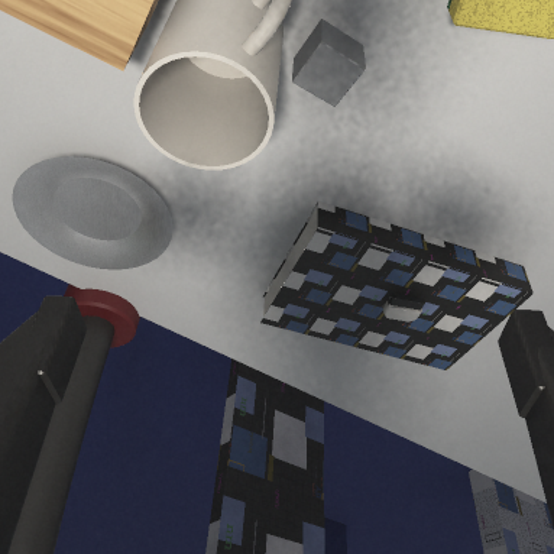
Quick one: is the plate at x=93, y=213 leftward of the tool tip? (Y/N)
Y
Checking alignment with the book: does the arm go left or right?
right
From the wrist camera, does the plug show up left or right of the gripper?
right
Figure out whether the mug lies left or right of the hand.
left
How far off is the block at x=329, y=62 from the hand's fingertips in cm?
27.1
